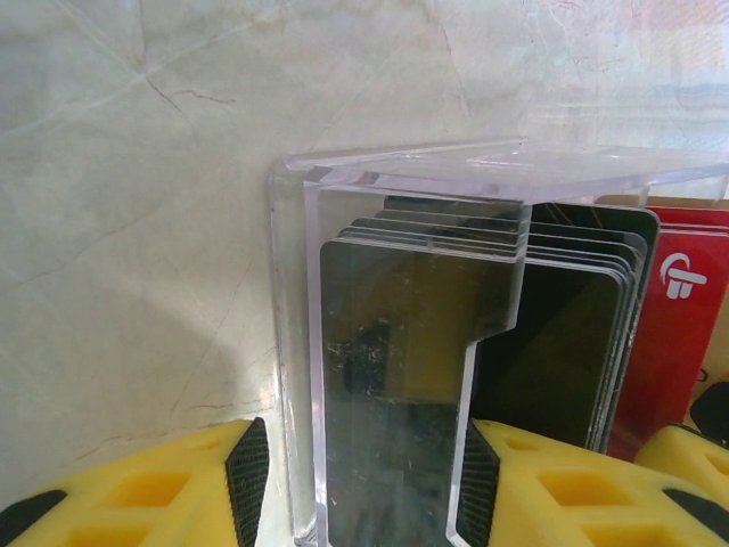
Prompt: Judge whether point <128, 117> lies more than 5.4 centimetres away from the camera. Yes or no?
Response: Yes.

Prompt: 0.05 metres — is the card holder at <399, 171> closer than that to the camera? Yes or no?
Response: No.

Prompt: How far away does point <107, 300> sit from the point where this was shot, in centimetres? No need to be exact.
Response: I'd say 8 centimetres.

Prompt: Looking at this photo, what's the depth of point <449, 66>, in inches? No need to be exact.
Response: 4 inches, roughly.

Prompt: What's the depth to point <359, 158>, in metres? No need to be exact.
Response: Approximately 0.10 metres.

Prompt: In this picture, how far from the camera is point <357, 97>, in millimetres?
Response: The depth is 98 millimetres.

